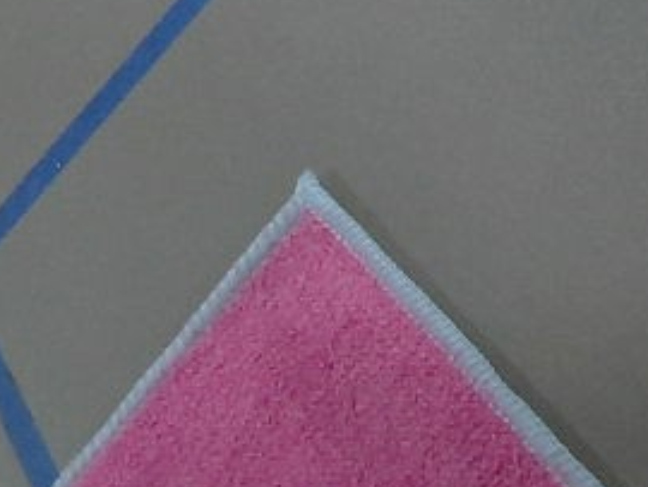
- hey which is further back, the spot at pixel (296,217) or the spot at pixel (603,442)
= spot at pixel (296,217)
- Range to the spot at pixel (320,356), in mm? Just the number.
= 284
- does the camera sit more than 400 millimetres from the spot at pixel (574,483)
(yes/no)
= no
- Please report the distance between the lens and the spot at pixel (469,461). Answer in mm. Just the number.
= 256
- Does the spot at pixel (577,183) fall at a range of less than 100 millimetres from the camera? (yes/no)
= no
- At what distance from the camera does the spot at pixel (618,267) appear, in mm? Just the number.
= 246
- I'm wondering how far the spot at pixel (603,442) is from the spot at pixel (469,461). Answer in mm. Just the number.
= 32
